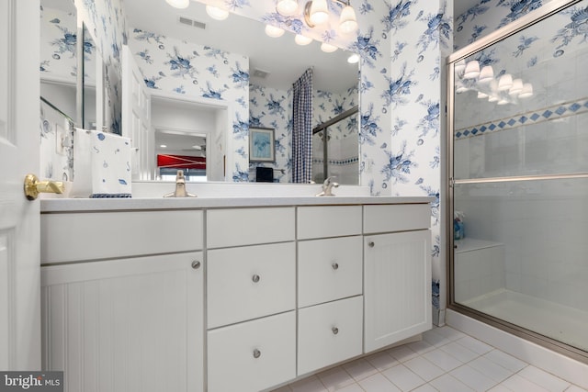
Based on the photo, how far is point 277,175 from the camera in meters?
1.58

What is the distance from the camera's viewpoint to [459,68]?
170cm

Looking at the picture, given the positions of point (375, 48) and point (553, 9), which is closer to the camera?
point (553, 9)

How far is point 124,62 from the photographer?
3.95 ft

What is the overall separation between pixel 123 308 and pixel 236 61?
1359 mm

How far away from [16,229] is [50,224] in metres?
0.17

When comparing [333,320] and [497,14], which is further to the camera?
[497,14]

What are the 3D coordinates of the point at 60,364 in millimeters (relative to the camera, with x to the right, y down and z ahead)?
(-671, 485, 710)

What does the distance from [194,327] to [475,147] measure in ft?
6.65

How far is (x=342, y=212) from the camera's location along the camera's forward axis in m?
1.13

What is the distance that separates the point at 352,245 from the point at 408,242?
1.24ft

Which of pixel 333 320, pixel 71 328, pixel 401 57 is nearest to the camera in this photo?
pixel 71 328

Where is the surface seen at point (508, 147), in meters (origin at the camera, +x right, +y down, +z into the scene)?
(1.45, -0.33, 1.68)

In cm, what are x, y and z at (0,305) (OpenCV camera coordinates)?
(-57, 21, 48)

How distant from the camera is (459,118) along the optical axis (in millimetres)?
1728

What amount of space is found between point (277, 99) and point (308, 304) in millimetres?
1205

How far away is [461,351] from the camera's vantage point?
4.61 ft

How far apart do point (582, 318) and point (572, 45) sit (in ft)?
5.34

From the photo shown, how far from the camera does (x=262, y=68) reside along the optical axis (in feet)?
5.06

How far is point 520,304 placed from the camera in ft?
5.54

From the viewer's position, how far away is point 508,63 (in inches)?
64.7

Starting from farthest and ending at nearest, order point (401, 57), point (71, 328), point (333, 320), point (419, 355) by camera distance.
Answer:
1. point (401, 57)
2. point (419, 355)
3. point (333, 320)
4. point (71, 328)

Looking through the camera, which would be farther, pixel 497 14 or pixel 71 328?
pixel 497 14
